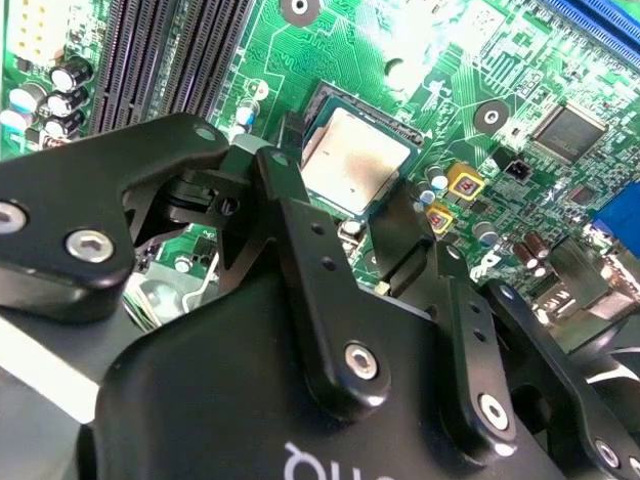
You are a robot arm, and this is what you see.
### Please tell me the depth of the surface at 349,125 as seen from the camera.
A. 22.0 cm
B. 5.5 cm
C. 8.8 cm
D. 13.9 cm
D

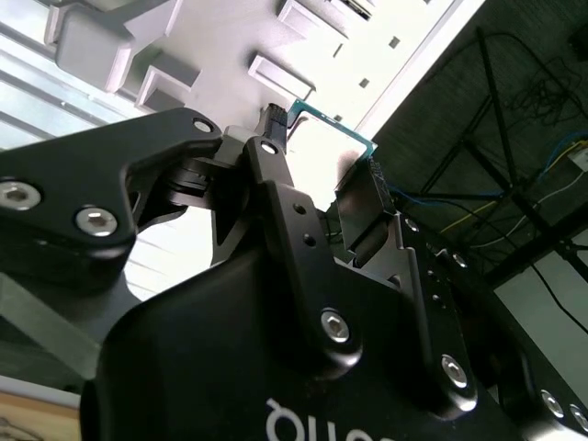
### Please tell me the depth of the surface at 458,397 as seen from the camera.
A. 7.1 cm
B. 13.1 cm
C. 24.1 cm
A

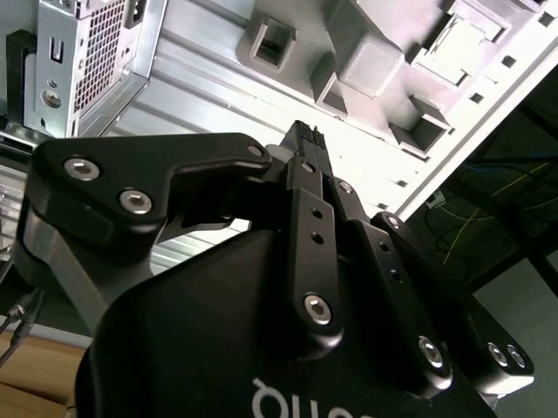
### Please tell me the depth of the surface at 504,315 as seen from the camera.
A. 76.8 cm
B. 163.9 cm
B

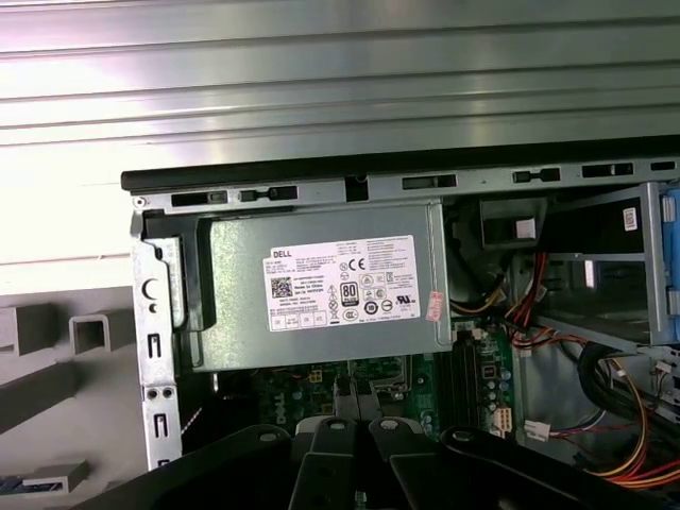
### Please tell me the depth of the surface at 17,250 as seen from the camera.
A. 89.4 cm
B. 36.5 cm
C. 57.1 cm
B

